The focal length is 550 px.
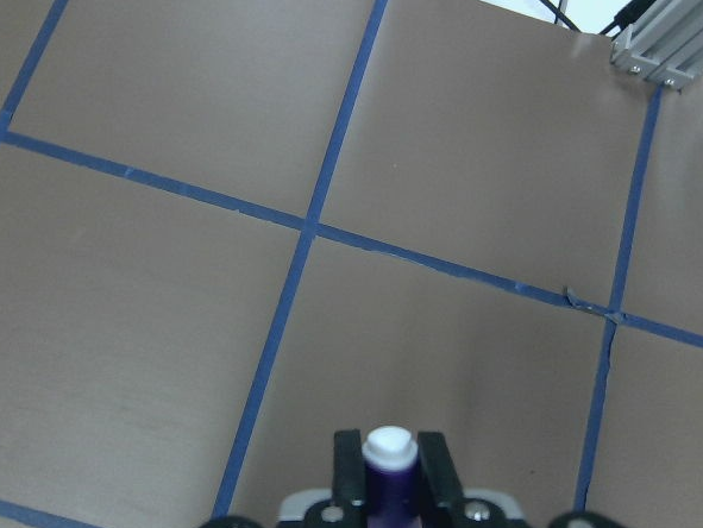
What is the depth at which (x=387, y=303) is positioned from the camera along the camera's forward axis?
411 mm

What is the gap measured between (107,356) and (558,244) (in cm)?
34.6

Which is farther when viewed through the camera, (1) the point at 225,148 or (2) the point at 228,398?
(1) the point at 225,148

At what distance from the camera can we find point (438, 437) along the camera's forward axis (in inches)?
5.72

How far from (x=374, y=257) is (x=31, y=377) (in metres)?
0.252

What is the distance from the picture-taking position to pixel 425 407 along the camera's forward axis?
1.303 ft

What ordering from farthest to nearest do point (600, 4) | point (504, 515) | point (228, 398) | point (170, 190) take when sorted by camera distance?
1. point (600, 4)
2. point (170, 190)
3. point (228, 398)
4. point (504, 515)

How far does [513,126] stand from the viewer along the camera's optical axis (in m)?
0.457

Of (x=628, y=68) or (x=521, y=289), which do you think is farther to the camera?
(x=628, y=68)

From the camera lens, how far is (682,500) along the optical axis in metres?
0.404

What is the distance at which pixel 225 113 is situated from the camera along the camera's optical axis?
430 mm

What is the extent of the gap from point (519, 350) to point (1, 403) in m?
0.364

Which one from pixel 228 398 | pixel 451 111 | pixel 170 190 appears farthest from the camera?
pixel 451 111

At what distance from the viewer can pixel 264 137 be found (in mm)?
429

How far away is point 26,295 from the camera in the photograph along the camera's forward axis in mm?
382

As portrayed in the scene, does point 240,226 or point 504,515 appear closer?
point 504,515

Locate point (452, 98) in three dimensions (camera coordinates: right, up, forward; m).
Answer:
(0.083, 0.137, 0.456)

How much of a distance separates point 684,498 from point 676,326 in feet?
0.419

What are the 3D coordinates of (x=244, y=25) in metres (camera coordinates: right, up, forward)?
(-0.087, 0.194, 0.449)

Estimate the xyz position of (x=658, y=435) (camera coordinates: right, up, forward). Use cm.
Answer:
(22.9, -12.9, 41.3)

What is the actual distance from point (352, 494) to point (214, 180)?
0.335 metres

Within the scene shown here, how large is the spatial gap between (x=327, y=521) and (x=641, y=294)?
403 mm

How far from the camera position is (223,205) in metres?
0.413
